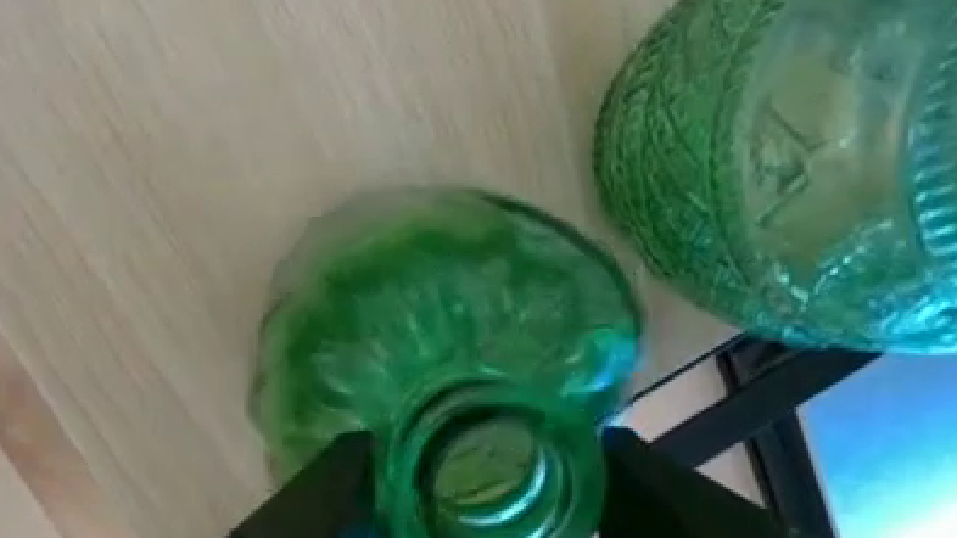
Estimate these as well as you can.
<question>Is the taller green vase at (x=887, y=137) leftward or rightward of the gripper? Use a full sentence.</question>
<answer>In the photo, the taller green vase at (x=887, y=137) is found to the right of the gripper.</answer>
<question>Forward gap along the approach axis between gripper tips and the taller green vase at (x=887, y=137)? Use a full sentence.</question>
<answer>Projected onto the approach axis, the distance from the fingertips to the taller green vase at (x=887, y=137) comes to 14 millimeters.</answer>
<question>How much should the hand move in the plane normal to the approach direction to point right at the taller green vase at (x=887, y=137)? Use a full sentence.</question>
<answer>Aligning the claw with the taller green vase at (x=887, y=137) in the gripper's own frame takes 56 millimeters to the right and 44 millimeters up.</answer>
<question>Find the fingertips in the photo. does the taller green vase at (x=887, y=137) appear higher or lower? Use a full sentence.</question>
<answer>In the photo, the taller green vase at (x=887, y=137) appears higher than the fingertips.</answer>
